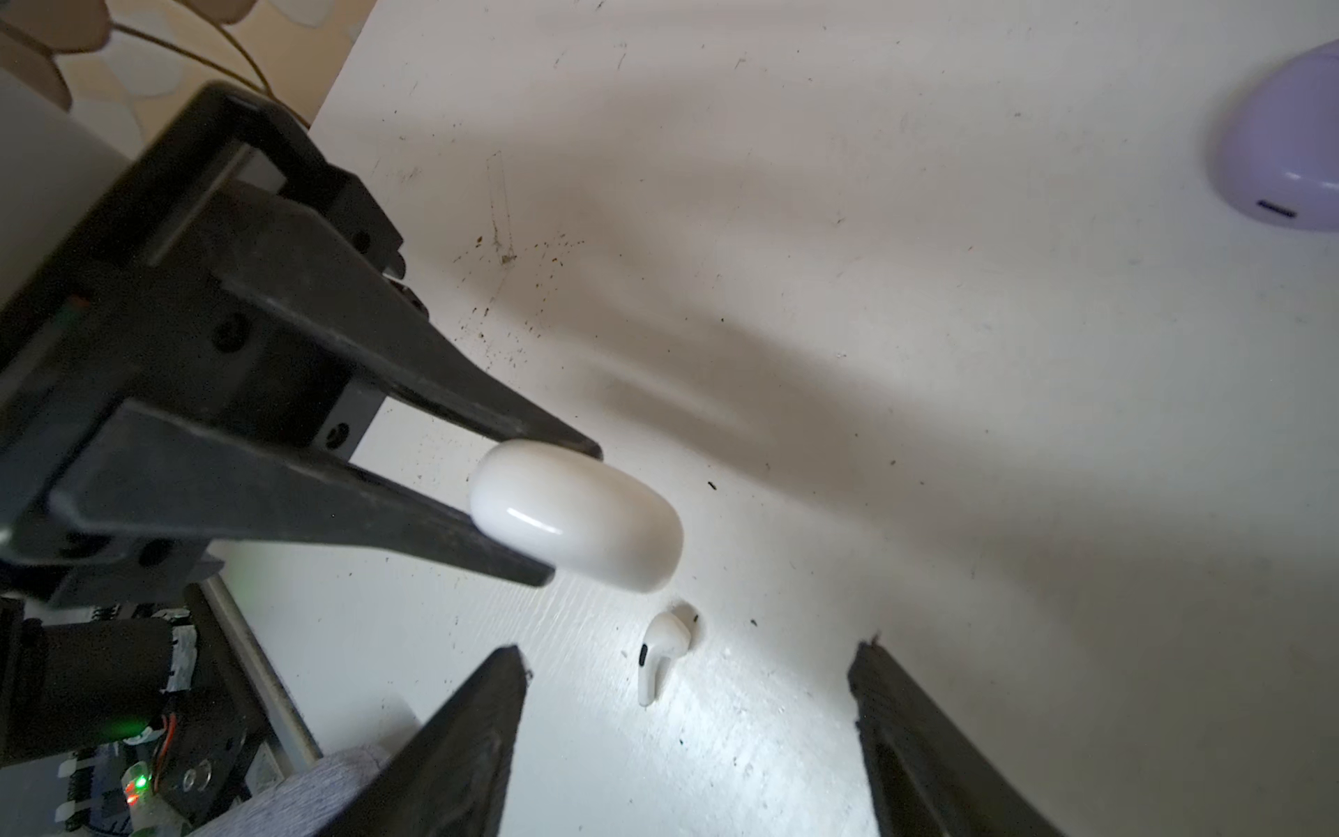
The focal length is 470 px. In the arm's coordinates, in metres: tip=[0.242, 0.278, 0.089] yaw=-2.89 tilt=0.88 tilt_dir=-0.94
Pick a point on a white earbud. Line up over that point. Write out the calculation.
White earbud: at (667, 640)
Spot straight below the gripper: (775, 632)
Error right in the picture ≈ -0.038 m
Error up in the picture ≈ -0.004 m
Picture right, in the arm's axes = (cos(yaw), sin(yaw)) = (cos(-2.89), sin(-2.89)) = (-0.969, -0.249)
Picture up, in the arm's axes = (-sin(yaw), cos(yaw)) = (0.249, -0.969)
Move = error right · picture right + error up · picture up = -0.038 · (-0.969, -0.249) + (-0.004) · (0.249, -0.969) = (0.036, 0.013) m
New position = tip + move = (0.242, 0.278) + (0.036, 0.013) = (0.278, 0.291) m
Length of the move = √(0.036² + 0.013²) = 0.038 m
Lined up already (within 0.02 m)? 0.038 ≥ 0.02, so no
